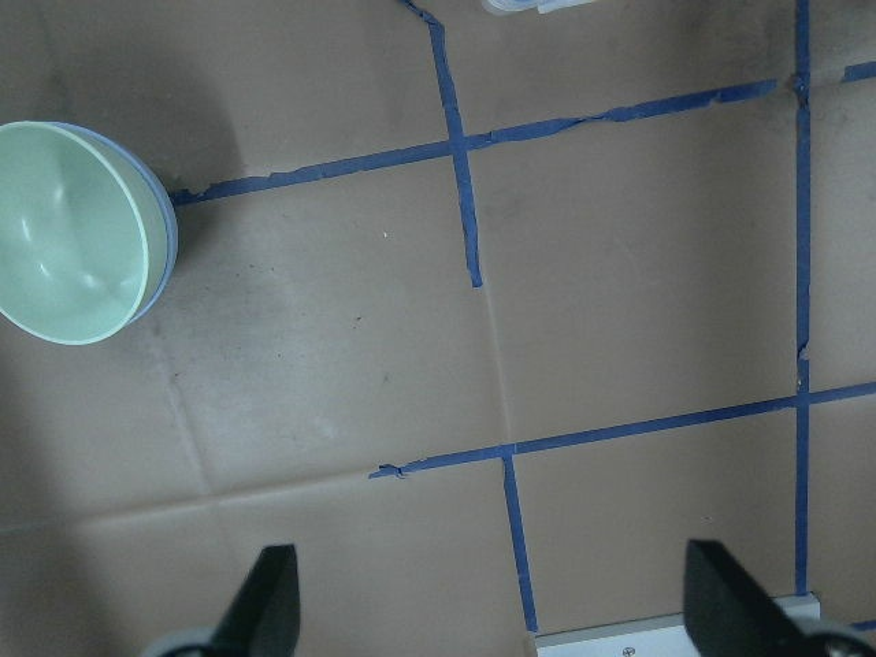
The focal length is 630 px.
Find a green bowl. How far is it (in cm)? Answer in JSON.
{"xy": [86, 225], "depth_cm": 43.6}
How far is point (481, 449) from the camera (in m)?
0.506
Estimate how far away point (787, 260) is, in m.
0.461
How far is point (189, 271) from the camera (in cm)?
45.9
